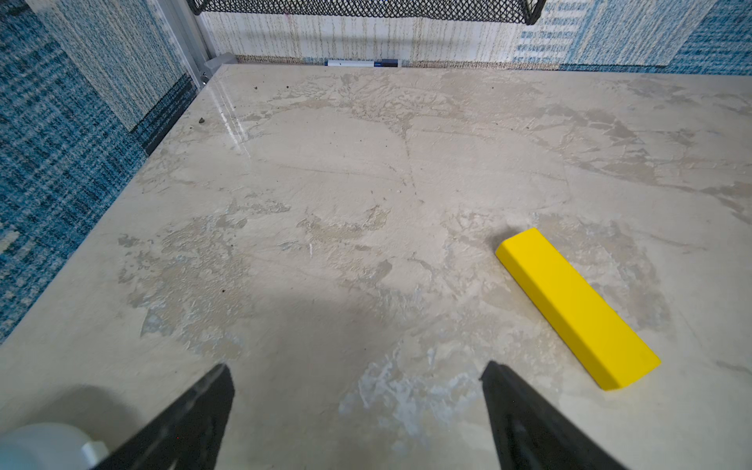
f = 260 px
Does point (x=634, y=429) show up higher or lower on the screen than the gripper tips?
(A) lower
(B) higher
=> (A) lower
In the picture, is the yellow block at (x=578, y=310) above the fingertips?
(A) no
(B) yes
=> (B) yes
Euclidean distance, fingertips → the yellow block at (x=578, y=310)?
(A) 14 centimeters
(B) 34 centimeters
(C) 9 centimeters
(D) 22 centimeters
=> (A) 14 centimeters
